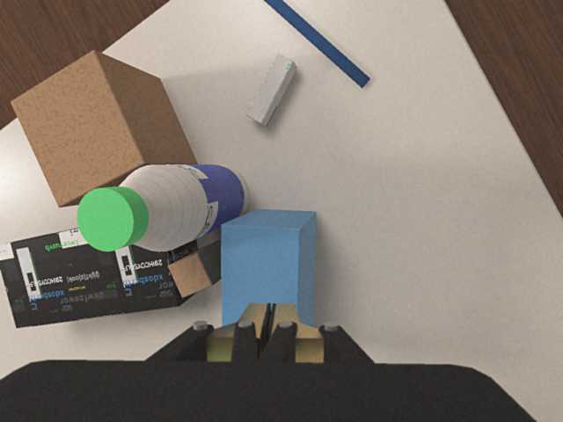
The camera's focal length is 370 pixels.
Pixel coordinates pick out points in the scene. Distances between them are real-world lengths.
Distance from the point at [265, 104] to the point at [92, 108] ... 119 mm
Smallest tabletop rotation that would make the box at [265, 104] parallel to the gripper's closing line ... 61 degrees
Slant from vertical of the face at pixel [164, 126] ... 0 degrees
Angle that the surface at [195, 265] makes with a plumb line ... 90 degrees
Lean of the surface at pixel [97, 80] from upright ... 90 degrees
